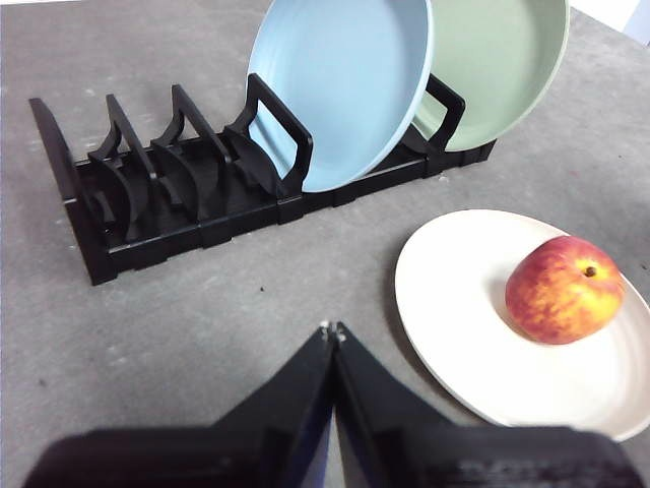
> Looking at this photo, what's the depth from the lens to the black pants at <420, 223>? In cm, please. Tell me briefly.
I don't see any black pants in this image.
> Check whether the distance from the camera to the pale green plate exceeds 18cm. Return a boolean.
true
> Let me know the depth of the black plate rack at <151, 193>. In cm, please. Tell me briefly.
About 31.6cm from the camera.
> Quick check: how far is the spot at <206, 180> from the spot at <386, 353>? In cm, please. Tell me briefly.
My estimate is 20.8cm.
